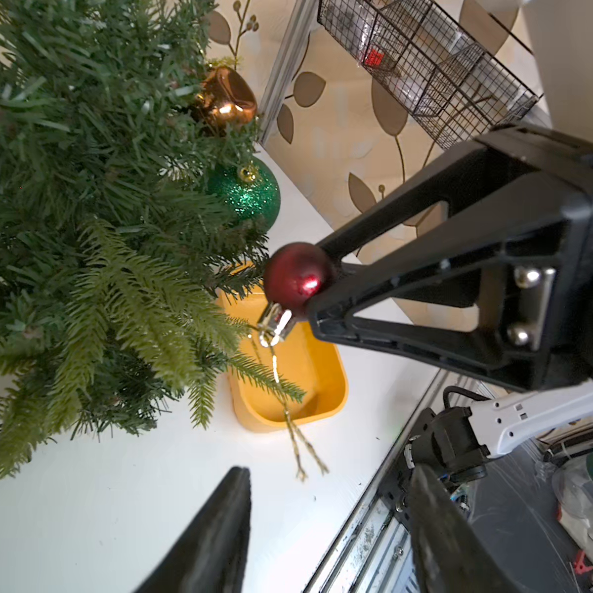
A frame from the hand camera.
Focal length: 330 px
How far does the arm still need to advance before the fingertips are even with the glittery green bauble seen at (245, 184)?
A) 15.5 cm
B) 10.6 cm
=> A)
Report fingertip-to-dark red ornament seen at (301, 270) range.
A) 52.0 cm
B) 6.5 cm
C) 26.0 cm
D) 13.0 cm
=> B)
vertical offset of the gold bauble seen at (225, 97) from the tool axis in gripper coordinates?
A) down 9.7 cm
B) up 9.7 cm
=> B)
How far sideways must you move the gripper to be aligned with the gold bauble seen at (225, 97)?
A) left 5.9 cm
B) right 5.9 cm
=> A)
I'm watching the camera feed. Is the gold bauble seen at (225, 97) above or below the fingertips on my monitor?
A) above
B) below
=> A)
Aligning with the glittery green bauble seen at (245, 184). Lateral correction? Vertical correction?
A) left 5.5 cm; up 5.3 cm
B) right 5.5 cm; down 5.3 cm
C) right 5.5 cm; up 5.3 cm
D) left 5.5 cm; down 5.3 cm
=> A)
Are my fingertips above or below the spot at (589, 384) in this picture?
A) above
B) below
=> B)
